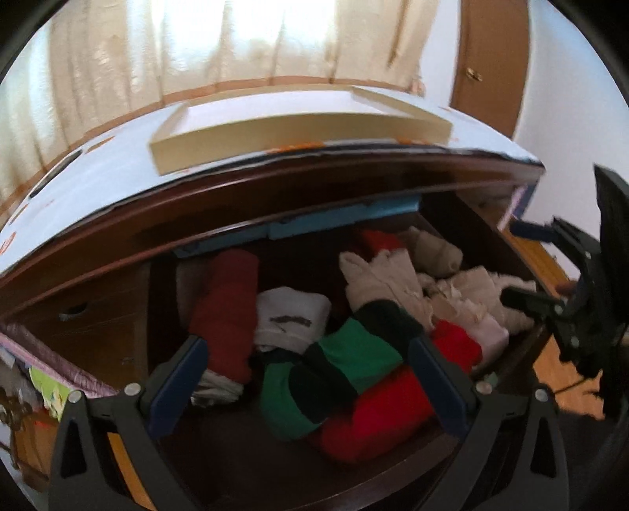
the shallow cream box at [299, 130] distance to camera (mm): 162
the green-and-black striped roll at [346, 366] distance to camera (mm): 149
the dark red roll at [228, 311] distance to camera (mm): 201
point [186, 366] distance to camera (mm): 83
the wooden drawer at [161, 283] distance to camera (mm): 208
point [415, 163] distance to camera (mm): 196
